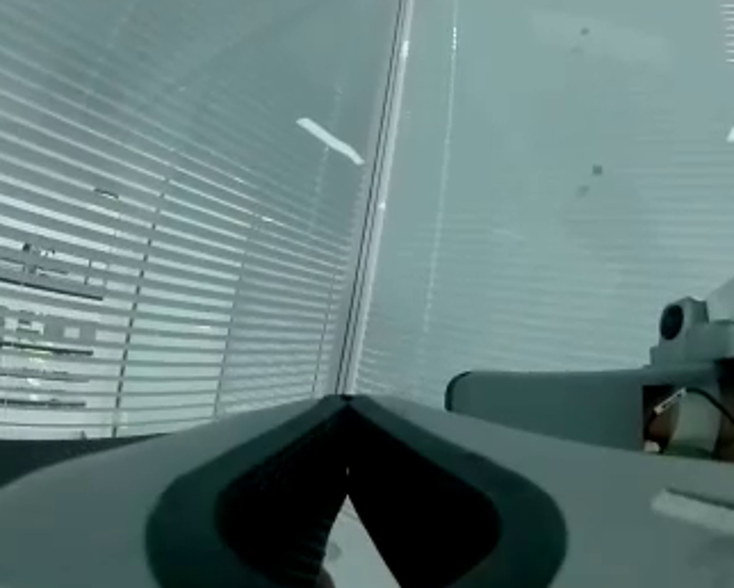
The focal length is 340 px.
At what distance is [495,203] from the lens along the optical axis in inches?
26.06

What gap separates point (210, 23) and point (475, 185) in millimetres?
570

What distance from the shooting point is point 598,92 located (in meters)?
0.552

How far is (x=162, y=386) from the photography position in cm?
42.2

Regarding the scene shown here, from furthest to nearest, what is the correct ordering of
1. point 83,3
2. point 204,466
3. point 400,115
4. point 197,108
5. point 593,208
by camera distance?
point 400,115 > point 593,208 > point 197,108 > point 83,3 > point 204,466

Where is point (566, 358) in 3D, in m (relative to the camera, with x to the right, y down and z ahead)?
(0.362, 0.127, 0.595)

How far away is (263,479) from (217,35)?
0.521m

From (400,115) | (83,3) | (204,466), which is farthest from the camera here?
(400,115)

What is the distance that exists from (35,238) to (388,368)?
2.154ft

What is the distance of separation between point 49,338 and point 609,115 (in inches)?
37.27

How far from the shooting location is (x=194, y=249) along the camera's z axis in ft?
1.384

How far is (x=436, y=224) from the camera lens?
719mm

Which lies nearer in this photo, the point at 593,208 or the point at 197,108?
the point at 197,108

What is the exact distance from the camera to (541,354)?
24.25 inches

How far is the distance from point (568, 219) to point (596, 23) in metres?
0.460

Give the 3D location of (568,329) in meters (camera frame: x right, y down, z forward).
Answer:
(0.368, 0.074, 0.595)

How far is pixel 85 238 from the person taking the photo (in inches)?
11.91

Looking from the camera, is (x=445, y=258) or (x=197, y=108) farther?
(x=445, y=258)

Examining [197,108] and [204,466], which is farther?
[197,108]

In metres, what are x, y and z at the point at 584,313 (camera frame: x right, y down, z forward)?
(0.394, 0.046, 0.582)

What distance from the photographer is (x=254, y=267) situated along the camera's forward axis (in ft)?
1.682

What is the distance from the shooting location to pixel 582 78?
56.5 centimetres

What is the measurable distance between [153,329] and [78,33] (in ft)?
1.190
